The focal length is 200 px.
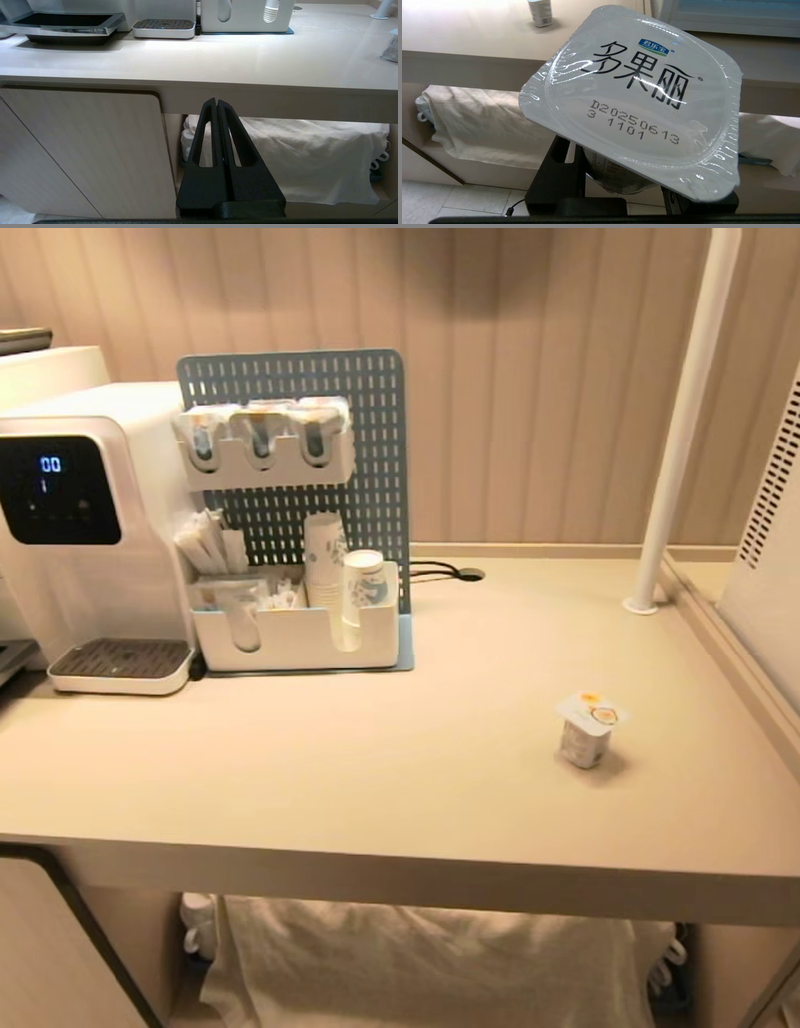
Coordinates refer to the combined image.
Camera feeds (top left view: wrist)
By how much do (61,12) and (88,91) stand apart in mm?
333

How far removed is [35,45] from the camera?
1.911 ft

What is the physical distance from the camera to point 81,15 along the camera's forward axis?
1.985 feet

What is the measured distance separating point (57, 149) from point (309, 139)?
0.86 m

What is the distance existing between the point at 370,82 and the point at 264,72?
9.04 inches

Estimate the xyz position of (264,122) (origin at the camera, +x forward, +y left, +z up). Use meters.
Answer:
(0.776, -0.246, -0.030)

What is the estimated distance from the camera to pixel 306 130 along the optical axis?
0.76 meters

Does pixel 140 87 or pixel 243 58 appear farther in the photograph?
pixel 243 58

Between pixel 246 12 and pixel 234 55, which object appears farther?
pixel 246 12

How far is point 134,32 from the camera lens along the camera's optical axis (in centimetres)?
60.8

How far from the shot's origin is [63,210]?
3.362ft

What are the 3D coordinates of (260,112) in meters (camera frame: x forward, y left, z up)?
(0.487, -0.147, 0.006)

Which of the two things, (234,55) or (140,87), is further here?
(234,55)

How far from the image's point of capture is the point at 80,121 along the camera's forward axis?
1.782 ft

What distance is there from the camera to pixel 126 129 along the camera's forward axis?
0.55 metres

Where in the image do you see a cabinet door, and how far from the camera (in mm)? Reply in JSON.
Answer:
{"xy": [84, 149], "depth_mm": 635}

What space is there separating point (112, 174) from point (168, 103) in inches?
16.50

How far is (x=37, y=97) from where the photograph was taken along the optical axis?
49.5cm
